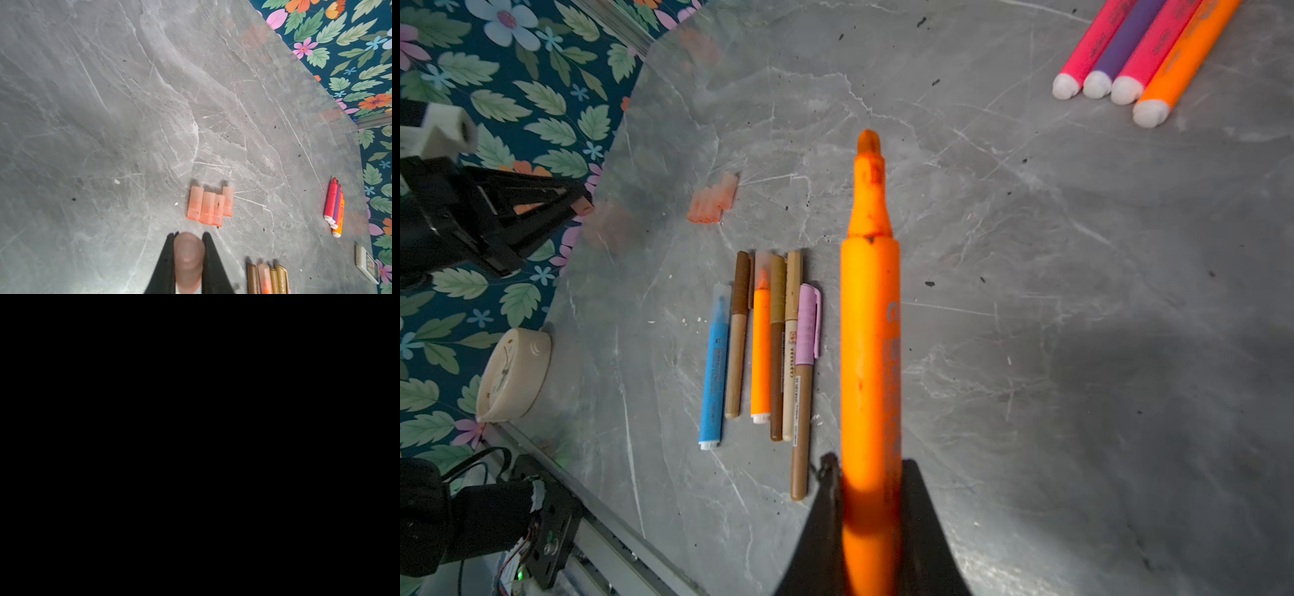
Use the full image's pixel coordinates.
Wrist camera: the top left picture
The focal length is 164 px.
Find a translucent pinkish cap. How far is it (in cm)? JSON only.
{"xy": [189, 256], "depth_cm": 7.5}
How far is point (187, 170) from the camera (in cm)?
20.5
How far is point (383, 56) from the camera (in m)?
0.44
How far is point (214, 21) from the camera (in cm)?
28.2
